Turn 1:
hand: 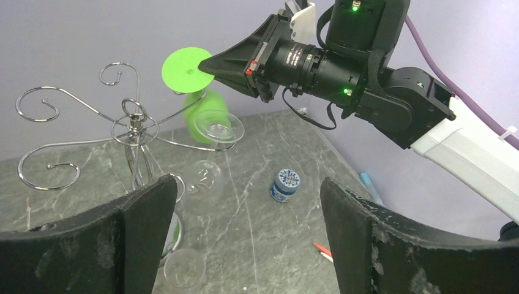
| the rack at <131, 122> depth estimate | 0.326 m. |
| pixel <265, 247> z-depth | 0.615 m. |
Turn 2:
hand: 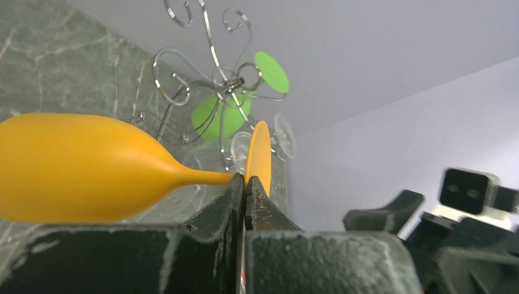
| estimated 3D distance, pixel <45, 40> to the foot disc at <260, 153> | 0.543 m. |
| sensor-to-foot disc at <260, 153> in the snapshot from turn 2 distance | 0.160 m. |
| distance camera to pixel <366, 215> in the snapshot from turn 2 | 0.231 m. |
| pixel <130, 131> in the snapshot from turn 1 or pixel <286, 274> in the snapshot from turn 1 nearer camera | Pixel <130, 131> in the snapshot from turn 1. |
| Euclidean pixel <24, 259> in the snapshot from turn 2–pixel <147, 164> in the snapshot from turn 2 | 0.119 m. |
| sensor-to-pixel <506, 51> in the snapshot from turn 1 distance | 0.525 m. |
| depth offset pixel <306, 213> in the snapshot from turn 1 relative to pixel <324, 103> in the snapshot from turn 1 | -0.264 m. |
